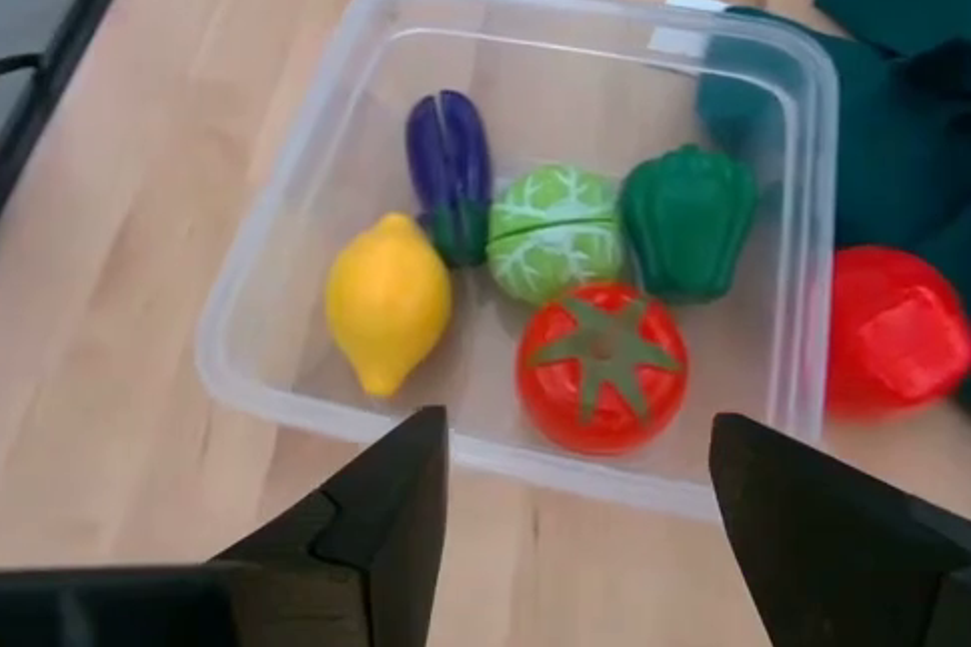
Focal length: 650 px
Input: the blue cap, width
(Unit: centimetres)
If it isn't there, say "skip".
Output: skip
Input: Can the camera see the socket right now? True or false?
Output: False
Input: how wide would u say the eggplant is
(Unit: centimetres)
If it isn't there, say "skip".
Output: 2.9
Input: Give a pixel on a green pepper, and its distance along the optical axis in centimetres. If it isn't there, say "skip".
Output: (691, 217), 21.9 cm
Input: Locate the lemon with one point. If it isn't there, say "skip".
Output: (387, 305)
